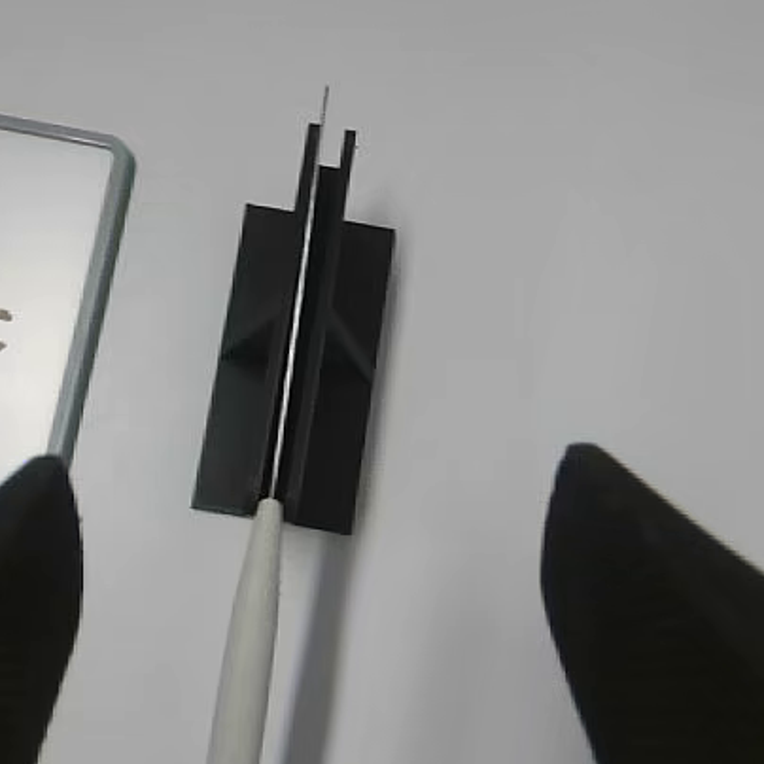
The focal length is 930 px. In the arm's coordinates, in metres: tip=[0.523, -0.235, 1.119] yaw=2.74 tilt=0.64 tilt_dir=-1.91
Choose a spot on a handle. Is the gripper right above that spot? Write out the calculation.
Handle: pixel (235, 751)
Spot straight below the gripper: (343, 529)
Offset right in the image ≈ -0.037 m
Offset up in the image ≈ -0.074 m
Image right, in the arm's axes = (cos(yaw), sin(yaw)) = (cos(2.74), sin(2.74)) = (-0.920, 0.391)
Image up, in the arm's axes = (-sin(yaw), cos(yaw)) = (-0.391, -0.920)
Move = offset right * image right + offset up * image up = -0.037 * (-0.920, 0.391) + (-0.074) * (-0.391, -0.920) = (0.063, 0.054) m
Goal = tip + move = (0.523, -0.235) + (0.063, 0.054) = (0.586, -0.181) m
Length of the move = sqrt(0.063^2 + 0.054^2) = 0.083 m
Lined up (within 0.02 m)? 0.083 >= 0.02, so no
